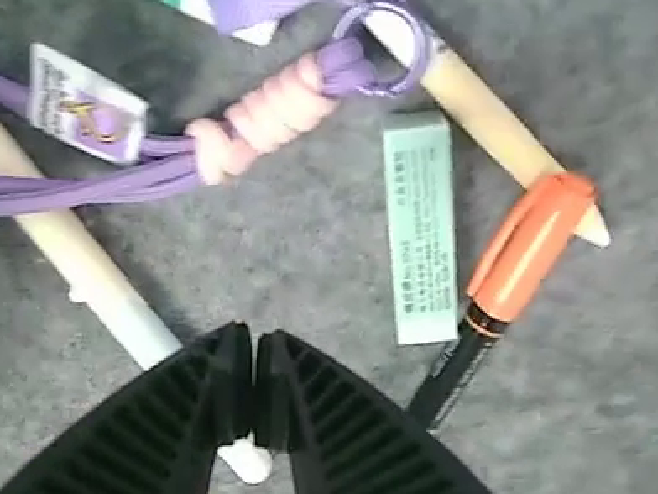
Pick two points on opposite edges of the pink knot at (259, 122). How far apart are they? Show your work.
True span: about 3.7 cm
Opposite edges: (195, 160), (323, 85)
Span in pixels = sqrt((323 - 195)^2 + (160 - 85)^2) = 148 px
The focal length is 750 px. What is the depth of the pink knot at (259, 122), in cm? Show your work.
Distance = focal length * true span / span in pixels = 750 * 3.7 / 148 = 18.8 cm
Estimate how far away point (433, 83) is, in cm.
18.6
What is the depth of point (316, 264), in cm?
21.1
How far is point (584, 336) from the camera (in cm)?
21.8
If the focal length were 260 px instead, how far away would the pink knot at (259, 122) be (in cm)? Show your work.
Distance = focal length * true span / span in pixels = 260 * 3.7 / 148 = 6.5 cm
